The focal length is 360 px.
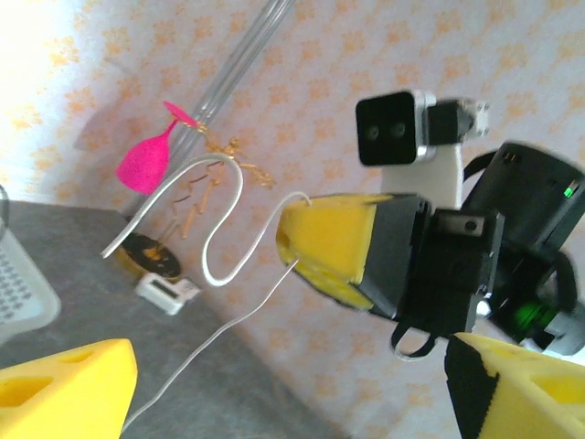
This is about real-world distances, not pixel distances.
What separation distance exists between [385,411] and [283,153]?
587 millimetres

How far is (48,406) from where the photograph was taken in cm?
6.2

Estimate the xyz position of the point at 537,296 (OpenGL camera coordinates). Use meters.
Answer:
(0.173, -0.053, -0.247)

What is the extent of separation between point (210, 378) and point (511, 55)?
31.73 inches

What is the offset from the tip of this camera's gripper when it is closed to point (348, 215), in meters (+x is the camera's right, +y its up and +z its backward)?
(0.024, 0.037, -0.056)

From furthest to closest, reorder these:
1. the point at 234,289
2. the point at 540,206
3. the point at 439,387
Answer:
1. the point at 234,289
2. the point at 439,387
3. the point at 540,206

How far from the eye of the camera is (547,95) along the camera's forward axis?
0.655 meters

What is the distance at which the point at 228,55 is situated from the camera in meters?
0.834

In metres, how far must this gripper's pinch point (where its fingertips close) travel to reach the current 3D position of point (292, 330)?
0.733

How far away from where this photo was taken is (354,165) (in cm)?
77.3

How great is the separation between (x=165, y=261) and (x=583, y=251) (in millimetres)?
815

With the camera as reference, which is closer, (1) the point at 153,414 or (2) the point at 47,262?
(1) the point at 153,414

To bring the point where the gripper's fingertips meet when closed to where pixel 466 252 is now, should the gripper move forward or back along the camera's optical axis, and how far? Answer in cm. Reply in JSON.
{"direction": "forward", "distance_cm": 7.9}

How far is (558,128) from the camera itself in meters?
0.649

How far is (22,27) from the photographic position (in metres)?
0.502

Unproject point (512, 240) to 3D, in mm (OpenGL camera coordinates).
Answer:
(144, -13, -229)

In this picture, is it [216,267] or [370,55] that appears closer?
[370,55]

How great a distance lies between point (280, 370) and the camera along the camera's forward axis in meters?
0.788

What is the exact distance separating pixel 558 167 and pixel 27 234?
721mm

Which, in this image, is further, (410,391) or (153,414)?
(410,391)

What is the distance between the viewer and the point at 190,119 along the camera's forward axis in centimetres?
67.8

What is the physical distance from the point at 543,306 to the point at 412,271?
0.131m

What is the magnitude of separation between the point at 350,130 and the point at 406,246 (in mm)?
649

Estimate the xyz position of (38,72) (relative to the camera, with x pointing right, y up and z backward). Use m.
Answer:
(-0.388, 0.230, -0.555)

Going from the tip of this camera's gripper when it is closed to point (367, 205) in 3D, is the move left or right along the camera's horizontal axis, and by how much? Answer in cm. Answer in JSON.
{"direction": "right", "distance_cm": 3.3}

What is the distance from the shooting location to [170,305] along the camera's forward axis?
673 millimetres

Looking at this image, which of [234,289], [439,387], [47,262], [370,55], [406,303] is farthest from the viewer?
[234,289]
